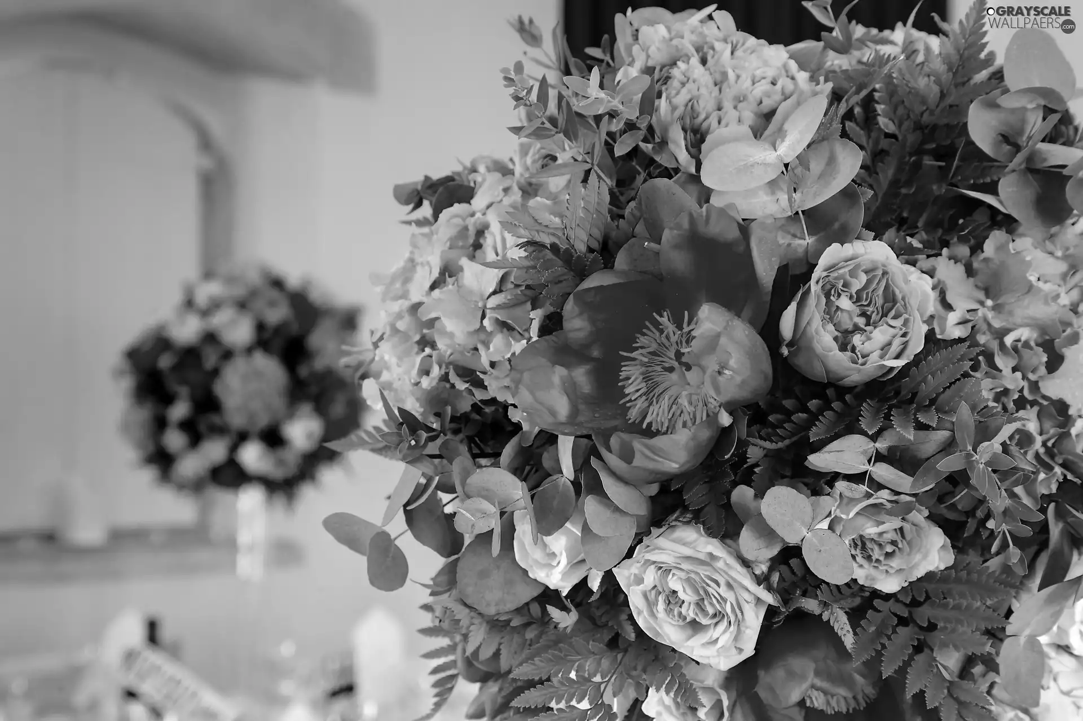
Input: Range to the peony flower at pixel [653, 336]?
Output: 74.3 cm
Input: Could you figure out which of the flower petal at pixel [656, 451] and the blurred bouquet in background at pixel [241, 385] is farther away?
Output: the blurred bouquet in background
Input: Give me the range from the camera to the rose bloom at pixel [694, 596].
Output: 73.0 cm
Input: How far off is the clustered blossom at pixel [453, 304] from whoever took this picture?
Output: 80.6 cm
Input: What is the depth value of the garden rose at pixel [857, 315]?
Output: 72.6 cm
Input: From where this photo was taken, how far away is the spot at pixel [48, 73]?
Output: 315.1 cm
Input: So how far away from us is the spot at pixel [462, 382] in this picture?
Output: 83.3 cm
